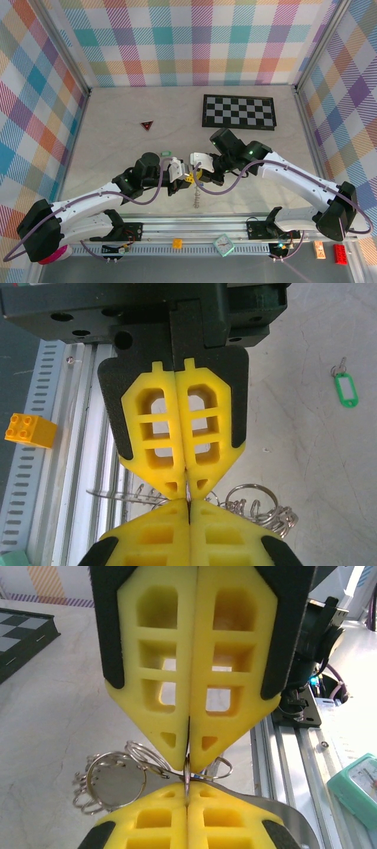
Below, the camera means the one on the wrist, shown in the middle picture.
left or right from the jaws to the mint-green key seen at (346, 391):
Right
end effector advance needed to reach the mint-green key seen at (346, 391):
8.6 inches
